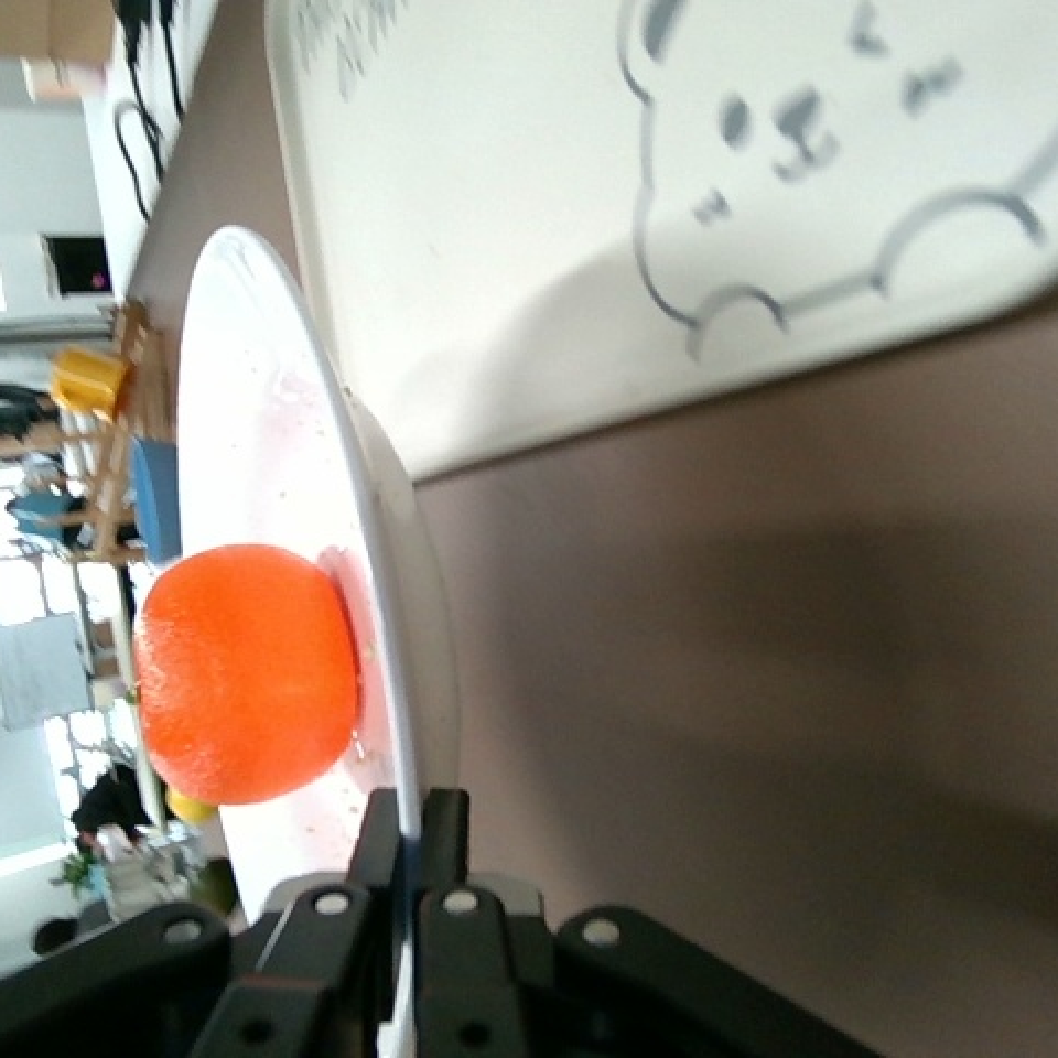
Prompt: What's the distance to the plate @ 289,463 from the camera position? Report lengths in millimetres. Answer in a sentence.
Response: The plate @ 289,463 appears at a camera distance of 254 millimetres.

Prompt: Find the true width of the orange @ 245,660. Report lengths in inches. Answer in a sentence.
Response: Side to side, the width of the orange @ 245,660 is about 2.1 inches.

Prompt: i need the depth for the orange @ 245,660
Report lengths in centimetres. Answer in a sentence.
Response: Seen from the camera, the orange @ 245,660 lies at a depth of 20.6 centimetres.

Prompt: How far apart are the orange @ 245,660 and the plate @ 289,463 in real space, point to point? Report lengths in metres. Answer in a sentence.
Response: The real-world distance between the orange @ 245,660 and the plate @ 289,463 is approximately 0.070 metres.

